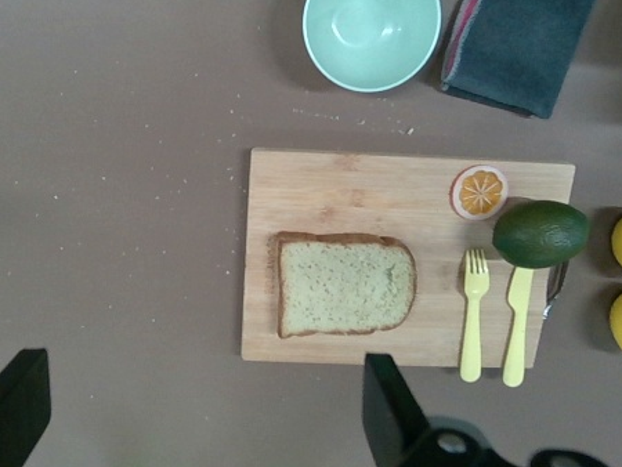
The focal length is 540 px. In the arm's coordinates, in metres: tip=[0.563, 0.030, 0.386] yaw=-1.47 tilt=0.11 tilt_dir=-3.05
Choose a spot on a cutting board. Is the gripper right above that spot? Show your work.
Cutting board: at (315, 192)
Where the gripper would land: (232, 142)
Offset right in the picture ≈ 0.084 m
Offset up in the picture ≈ -0.050 m
Picture right, in the arm's axes = (cos(yaw), sin(yaw)) = (cos(-1.47), sin(-1.47)) = (0.101, -0.995)
Picture up, in the arm's axes = (-sin(yaw), cos(yaw)) = (0.995, 0.101)
Move = offset right * picture right + offset up * picture up = 0.084 * (0.101, -0.995) + (-0.050) * (0.995, 0.101) = (-0.041, -0.089) m
New position = tip + move = (0.563, 0.030) + (-0.041, -0.089) = (0.522, -0.059) m
Distance to move = sqrt((-0.041)^2 + (-0.089)^2) = 0.098 m
Lined up (within 0.02 m)? 0.098 >= 0.02, so no
